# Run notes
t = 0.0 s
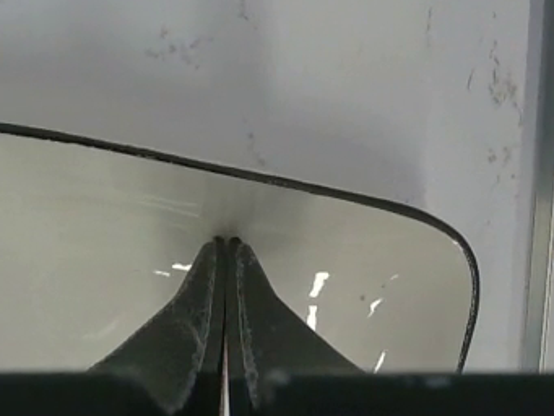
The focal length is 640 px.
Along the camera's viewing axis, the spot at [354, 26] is 15.9 cm out.
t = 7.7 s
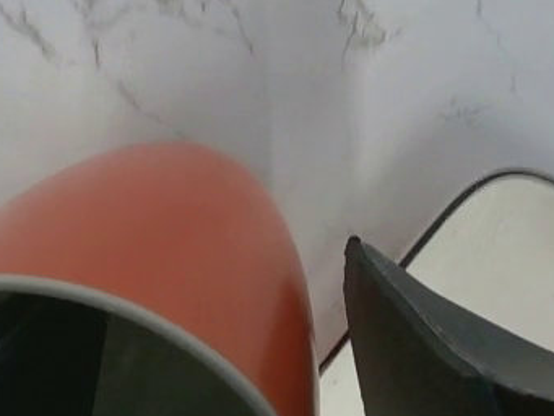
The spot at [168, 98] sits 18.8 cm from the camera.
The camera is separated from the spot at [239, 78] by 19.0 cm.
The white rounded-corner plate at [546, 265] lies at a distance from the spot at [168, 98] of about 13.6 cm.
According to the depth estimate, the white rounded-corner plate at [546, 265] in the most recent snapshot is 21.9 cm from the camera.
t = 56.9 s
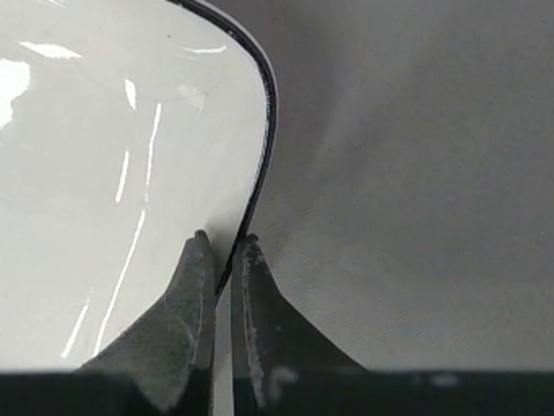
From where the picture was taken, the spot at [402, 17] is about 15.2 cm away.
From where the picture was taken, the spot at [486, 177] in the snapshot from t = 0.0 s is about 18.3 cm away.
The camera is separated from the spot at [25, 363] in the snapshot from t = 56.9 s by 19.4 cm.
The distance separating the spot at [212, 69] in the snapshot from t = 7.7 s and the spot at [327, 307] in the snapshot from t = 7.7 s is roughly 8.5 cm.
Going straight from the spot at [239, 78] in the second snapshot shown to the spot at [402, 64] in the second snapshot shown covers 5.0 cm.
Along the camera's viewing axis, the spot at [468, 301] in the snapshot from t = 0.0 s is 18.3 cm out.
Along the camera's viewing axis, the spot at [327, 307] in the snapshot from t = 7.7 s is 21.0 cm out.
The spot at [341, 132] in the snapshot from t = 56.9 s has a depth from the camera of 16.5 cm.
